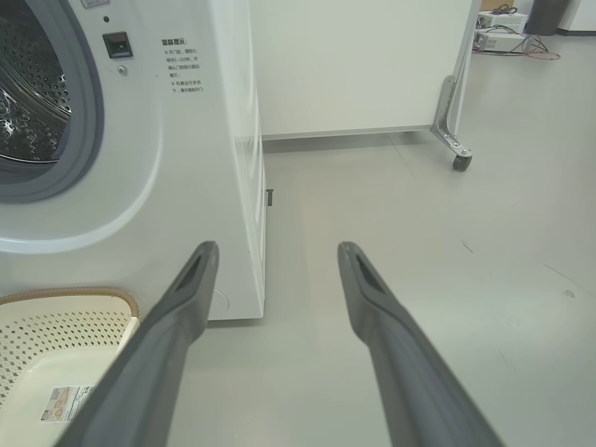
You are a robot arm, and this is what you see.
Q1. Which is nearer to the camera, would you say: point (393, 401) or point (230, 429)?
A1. point (393, 401)

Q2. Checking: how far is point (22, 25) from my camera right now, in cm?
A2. 47.9cm

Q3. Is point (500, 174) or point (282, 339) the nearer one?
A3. point (282, 339)

